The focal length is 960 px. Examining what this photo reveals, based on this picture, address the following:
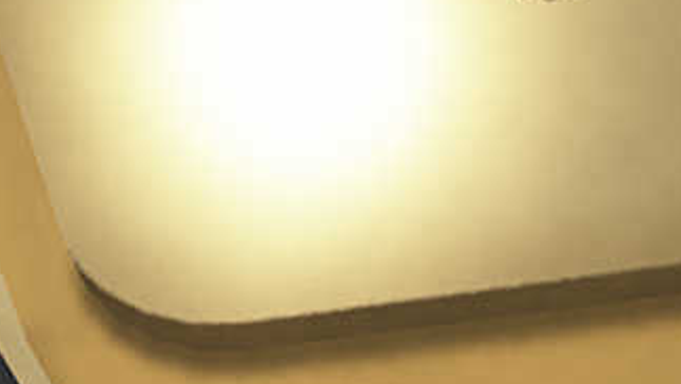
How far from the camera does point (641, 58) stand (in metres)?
0.254

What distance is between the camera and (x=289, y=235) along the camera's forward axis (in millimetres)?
272

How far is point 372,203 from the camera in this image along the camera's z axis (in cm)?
26.9

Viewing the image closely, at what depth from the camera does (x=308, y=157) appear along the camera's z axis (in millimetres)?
261

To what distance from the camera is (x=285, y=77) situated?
0.823ft

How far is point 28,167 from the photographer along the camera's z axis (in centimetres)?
25.0

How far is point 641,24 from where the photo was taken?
250 mm

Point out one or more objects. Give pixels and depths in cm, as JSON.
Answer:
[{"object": "bin", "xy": [414, 155], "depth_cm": 26.3}]

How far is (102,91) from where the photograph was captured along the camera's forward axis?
250 mm
